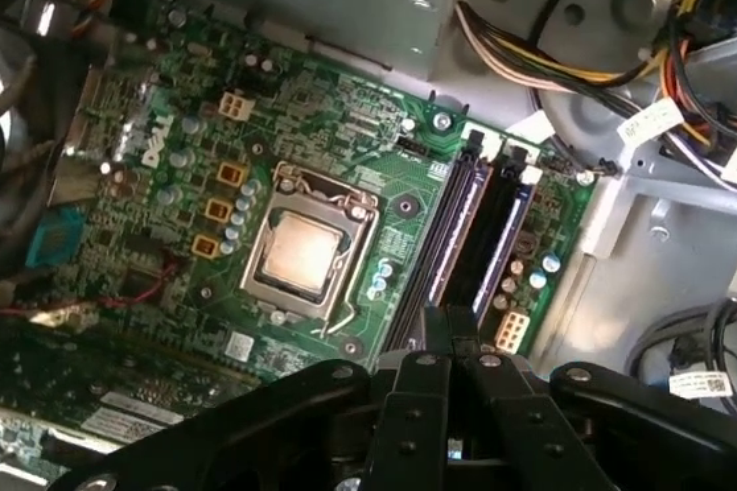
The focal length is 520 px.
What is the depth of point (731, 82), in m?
0.202
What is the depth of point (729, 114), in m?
0.239
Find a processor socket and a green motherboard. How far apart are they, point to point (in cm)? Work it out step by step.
Processor socket: pixel (318, 225), depth: about 24.6 cm
Green motherboard: pixel (260, 205), depth: about 24.7 cm
Difference across the image: about 2.9 cm
Depth difference = 24.7 - 24.6 = 0.1 cm
Distance = sqrt(difference across the image^2 + depth difference^2) = sqrt(2.9^2 + 0.1^2) = 2.9 cm
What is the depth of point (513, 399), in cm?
10.3
